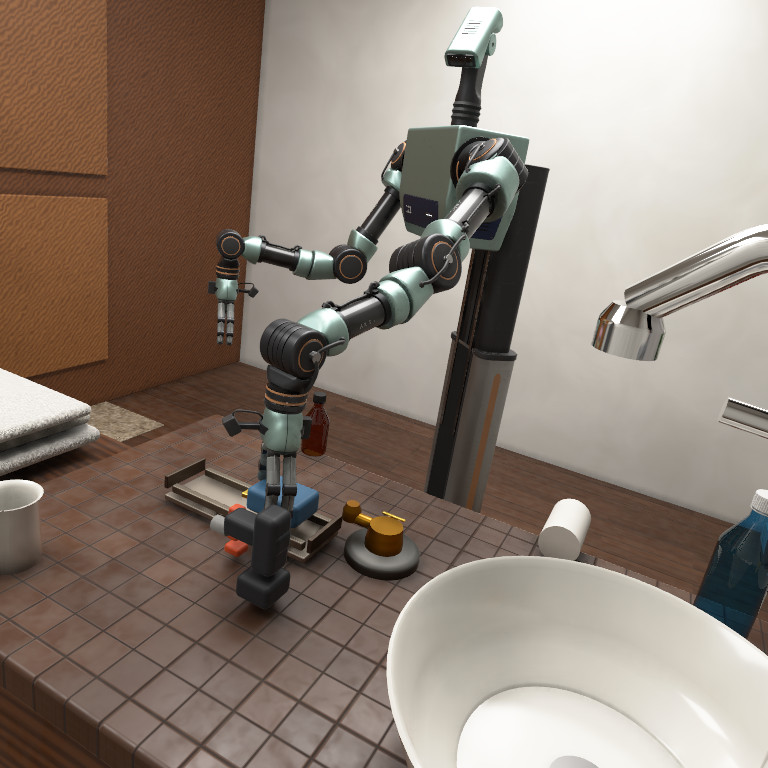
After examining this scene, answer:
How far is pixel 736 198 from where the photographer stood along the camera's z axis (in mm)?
2640

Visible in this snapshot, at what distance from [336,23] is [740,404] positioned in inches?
137.39

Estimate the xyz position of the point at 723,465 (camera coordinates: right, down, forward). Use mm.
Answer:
(1636, 393, 2913)

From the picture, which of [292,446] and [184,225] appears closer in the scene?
[292,446]

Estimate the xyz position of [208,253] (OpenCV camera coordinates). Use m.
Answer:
(-1.039, -0.772, 3.578)

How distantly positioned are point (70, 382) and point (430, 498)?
2457 mm

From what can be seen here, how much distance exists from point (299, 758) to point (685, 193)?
284.0 cm

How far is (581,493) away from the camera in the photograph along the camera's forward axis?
3020 mm

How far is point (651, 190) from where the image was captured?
2.780 meters

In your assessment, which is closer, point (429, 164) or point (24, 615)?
point (24, 615)

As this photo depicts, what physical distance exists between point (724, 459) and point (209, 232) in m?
3.004

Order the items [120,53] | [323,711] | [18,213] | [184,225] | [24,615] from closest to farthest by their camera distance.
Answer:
[323,711], [24,615], [18,213], [120,53], [184,225]

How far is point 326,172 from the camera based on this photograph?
3.504 m

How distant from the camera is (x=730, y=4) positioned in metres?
2.494

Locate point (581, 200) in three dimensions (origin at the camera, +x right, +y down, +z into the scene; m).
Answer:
(0.955, -0.887, 2.923)

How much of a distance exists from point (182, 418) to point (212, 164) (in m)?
1.444

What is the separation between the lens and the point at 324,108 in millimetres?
3416

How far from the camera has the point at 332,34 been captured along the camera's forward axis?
10.807 feet

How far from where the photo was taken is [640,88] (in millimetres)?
2706

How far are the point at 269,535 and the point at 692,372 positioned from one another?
268.4 centimetres

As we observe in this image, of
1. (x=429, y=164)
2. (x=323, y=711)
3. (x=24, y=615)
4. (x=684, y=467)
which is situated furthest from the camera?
(x=684, y=467)

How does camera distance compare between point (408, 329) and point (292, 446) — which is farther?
point (408, 329)

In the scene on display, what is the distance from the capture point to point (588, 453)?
10.484 ft
